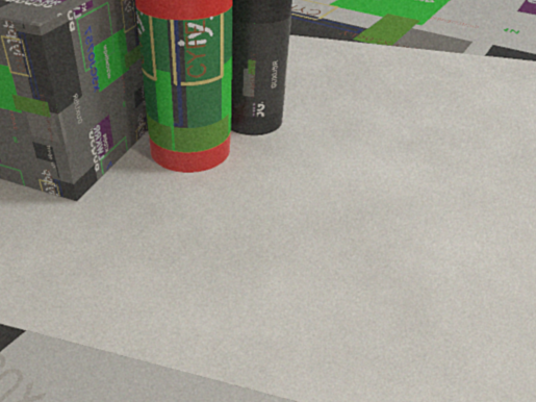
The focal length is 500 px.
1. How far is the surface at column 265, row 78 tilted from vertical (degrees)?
Roughly 0°
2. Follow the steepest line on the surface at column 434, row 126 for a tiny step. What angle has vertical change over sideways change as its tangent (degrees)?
Roughly 0°
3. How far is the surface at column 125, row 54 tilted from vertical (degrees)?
Roughly 0°
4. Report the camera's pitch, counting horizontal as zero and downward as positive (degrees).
Roughly 40°
